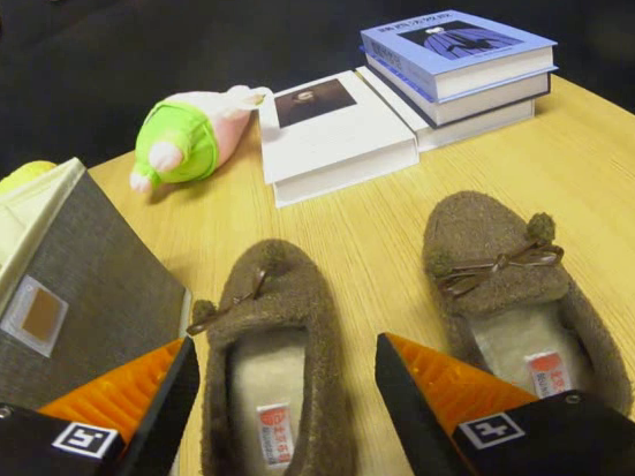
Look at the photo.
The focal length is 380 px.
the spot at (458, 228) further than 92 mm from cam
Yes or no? Yes
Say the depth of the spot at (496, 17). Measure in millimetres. 613 mm
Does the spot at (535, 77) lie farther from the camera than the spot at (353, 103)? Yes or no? No
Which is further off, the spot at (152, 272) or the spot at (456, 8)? The spot at (456, 8)
